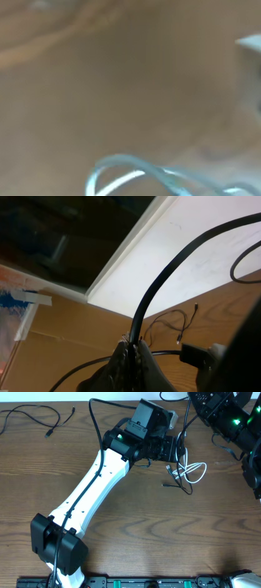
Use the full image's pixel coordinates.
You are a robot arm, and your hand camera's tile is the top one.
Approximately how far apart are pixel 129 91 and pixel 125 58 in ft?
0.120

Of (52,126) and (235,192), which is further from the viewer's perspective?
(235,192)

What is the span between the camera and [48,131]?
369 mm

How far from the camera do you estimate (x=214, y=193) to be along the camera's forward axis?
514mm

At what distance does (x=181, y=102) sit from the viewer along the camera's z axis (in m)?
0.497

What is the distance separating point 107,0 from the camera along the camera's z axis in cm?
43.8

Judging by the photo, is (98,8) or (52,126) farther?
(98,8)

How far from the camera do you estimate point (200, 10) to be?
1.778 feet

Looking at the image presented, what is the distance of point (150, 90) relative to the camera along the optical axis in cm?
46.4

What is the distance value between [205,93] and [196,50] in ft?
0.174

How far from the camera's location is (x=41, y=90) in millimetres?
368

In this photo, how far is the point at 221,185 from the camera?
1.731 ft

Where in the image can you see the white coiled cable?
[116,178]

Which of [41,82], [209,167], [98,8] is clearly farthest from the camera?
[209,167]

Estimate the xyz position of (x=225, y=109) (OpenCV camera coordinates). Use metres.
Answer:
(0.115, 0.014, 0.550)

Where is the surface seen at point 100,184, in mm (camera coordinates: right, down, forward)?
(-31, 85, 403)

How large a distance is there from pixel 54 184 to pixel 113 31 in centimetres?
17.2

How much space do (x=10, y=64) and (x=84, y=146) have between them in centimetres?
10.8
